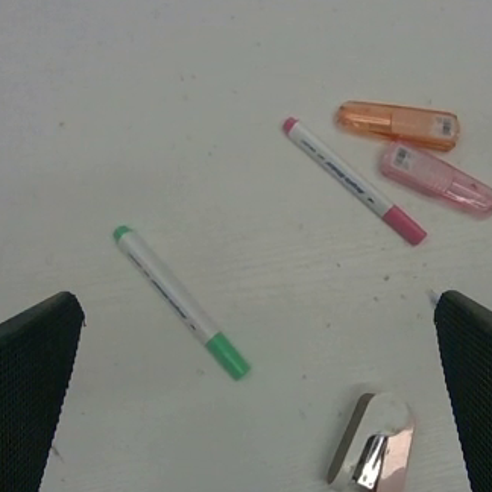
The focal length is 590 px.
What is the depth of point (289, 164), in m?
0.405
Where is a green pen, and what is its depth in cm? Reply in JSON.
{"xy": [179, 301], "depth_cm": 37.1}
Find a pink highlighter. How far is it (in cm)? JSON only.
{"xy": [441, 179], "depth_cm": 39.9}
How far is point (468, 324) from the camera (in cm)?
12.7
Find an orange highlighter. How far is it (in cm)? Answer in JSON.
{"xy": [397, 123], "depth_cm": 40.6}
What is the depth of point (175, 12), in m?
0.425
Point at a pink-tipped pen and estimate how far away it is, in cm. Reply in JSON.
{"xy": [354, 179], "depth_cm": 39.9}
